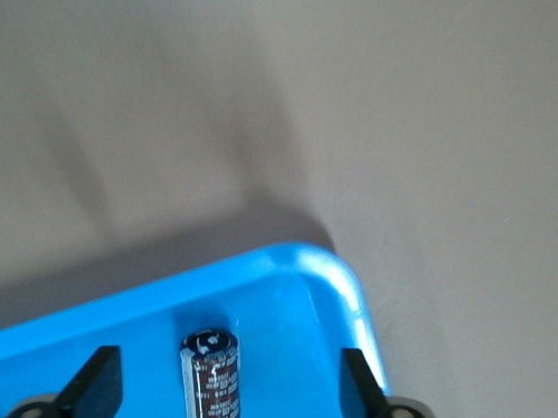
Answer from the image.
Quick one: depth of the capacitor at pixel (213, 381) in cm? Answer in JSON.
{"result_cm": 21.5}
Depth to pixel (50, 75), please. In cm, please. Answer in JSON.
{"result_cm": 19.9}
From this vantage point, how far off is pixel (466, 248) in cm? Answer in JSON.
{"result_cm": 24.0}
distance camera pixel (319, 212)
In cm, please. Answer in JSON.
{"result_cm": 22.8}
From where this photo was taken, how far away is pixel (365, 141) in cm? Answer in JSON.
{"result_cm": 22.0}
